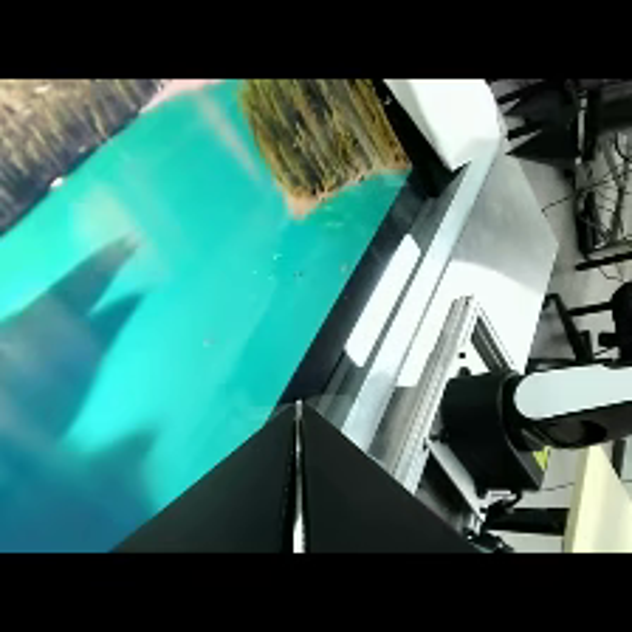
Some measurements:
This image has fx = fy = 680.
- From the camera's point of view, which is nearer: the spot at (x=551, y=320) or the spot at (x=588, y=385)? Return JSON.
- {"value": "spot at (x=588, y=385)"}
- how about the spot at (x=351, y=362), is it farther than 2 m from the camera
Return JSON.
- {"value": false}
- how far away is the spot at (x=294, y=131) from the camera in this shot
Give it in meters. Return JSON.
- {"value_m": 0.707}
- Report the point-to-point distance between the spot at (x=416, y=320) and the spot at (x=351, y=362). Give it in meters. Return JSON.
- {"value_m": 0.123}
